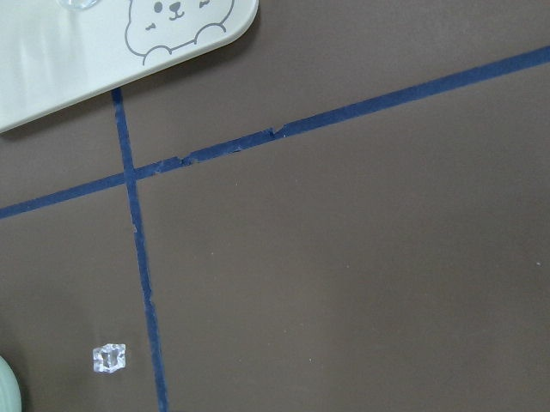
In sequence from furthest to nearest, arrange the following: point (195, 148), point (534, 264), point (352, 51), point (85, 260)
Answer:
point (85, 260) → point (195, 148) → point (352, 51) → point (534, 264)

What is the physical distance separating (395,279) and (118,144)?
25.0 cm

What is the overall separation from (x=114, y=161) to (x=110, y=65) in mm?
84

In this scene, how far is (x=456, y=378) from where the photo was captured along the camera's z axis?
25.2cm

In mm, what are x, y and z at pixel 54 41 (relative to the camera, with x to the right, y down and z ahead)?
(-206, -152, 368)

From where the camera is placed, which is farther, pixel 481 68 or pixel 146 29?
pixel 146 29

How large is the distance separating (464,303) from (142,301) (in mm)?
242

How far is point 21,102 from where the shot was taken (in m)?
0.374

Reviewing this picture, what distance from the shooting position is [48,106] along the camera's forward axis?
360 millimetres

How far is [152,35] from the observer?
1.095 ft

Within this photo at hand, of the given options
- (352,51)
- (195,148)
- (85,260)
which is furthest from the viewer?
(85,260)

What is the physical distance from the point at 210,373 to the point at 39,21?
0.357 metres

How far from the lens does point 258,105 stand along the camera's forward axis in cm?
30.4

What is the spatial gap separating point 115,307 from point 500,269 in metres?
0.292

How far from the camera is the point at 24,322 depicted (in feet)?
1.194

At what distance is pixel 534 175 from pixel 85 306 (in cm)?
35.5

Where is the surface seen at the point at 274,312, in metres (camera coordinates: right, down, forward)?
(-0.001, 0.079, 0.291)

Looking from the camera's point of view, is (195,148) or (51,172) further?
(51,172)

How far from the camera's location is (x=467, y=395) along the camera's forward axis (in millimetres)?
250

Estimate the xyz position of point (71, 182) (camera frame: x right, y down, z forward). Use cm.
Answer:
(-18.3, -2.0, 35.5)

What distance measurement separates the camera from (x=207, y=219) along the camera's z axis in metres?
0.312

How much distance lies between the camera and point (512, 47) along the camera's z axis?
25.2cm

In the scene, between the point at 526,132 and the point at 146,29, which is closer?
the point at 526,132
